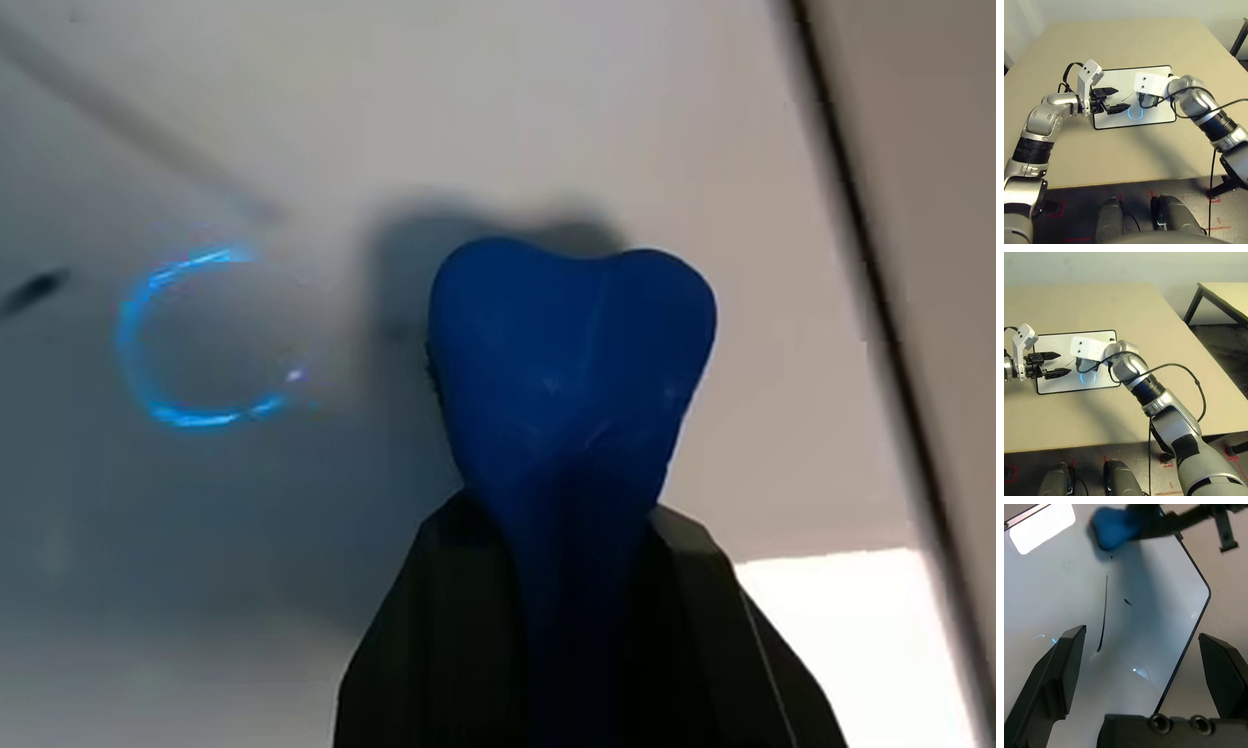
farther one between the blue eraser at (573, 400) and pixel (153, 268): pixel (153, 268)
depth at pixel (222, 627) (mm): 148
larger camera distance pixel (591, 563) or pixel (215, 201): pixel (215, 201)
3D dist the blue eraser at (573, 400) to pixel (389, 699) (mm): 46
measured depth of pixel (82, 227) (mm): 138
